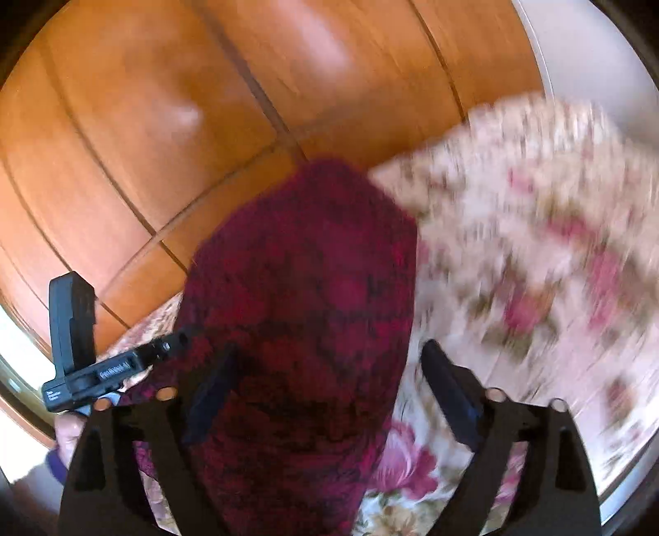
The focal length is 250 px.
Between pixel x=421, y=167 and pixel x=269, y=118, which is at greater depth?
Answer: pixel x=269, y=118
In this picture, how far from the camera is pixel x=397, y=155? Measure in mm. Leave out the unit.
Answer: 538
What is the depth value of pixel x=233, y=198? Measure in mm. Leave out the unit.
Answer: 556
Estimate the depth separation of pixel x=127, y=309 relative to pixel x=206, y=185. Measure in mm. Leave out the unit.
Answer: 168
What's the depth of pixel x=343, y=57 in this frame? Measure in mm. Leave out the unit.
Answer: 388
